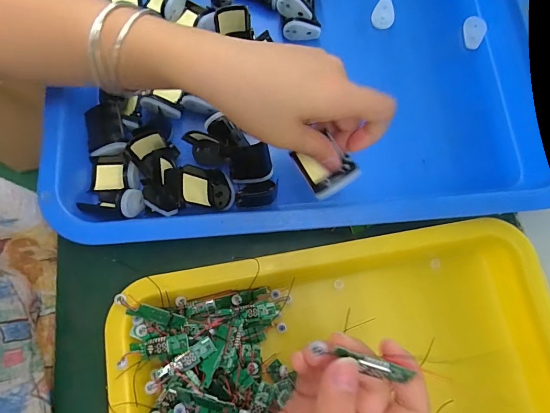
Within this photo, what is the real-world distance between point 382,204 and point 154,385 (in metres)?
0.212

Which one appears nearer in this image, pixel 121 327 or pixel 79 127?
pixel 121 327

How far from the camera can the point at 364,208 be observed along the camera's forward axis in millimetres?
280

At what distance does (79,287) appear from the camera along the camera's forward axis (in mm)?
292

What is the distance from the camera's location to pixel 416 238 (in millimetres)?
283

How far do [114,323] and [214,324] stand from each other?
7.2 centimetres

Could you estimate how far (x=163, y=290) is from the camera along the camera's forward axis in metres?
0.265

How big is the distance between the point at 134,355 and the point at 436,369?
23.7cm

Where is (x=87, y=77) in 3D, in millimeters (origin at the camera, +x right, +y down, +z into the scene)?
(-130, -90, 249)

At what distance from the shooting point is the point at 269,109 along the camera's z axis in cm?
21.1

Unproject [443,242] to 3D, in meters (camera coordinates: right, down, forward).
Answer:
(0.133, 0.028, 0.284)

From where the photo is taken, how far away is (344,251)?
27.9 cm

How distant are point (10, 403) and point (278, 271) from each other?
19.1cm

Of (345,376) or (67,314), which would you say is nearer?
(345,376)

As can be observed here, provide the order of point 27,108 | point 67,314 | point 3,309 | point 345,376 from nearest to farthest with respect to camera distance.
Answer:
point 345,376 < point 3,309 < point 67,314 < point 27,108

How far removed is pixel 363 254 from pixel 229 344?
4.79 inches

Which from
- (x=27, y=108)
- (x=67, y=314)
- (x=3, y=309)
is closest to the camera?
(x=3, y=309)

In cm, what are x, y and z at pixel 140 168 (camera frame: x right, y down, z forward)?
(-11.7, -3.3, 31.1)

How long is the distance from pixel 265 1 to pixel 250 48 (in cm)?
17.9

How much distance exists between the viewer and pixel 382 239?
282mm

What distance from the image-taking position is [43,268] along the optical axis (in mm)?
320

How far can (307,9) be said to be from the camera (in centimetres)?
34.4

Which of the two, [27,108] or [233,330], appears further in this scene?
[27,108]
